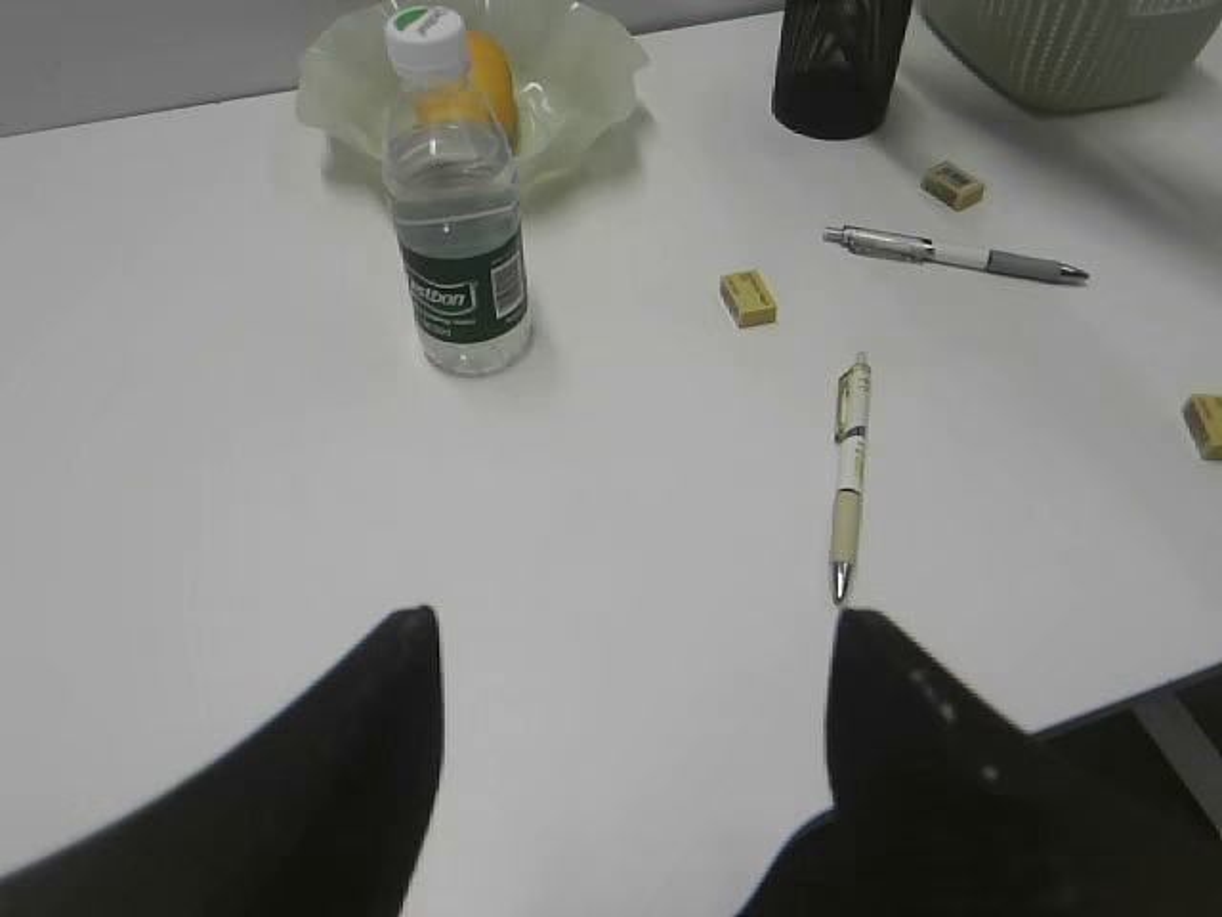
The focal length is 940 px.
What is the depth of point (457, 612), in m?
0.387
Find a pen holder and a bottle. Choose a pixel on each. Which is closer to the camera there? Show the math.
Pen holder: pixel (837, 58), depth ≈ 58.5 cm
Bottle: pixel (447, 163), depth ≈ 40.0 cm
Depths: 40.0 < 58.5
Closer: bottle
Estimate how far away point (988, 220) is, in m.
0.563
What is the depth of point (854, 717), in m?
0.107
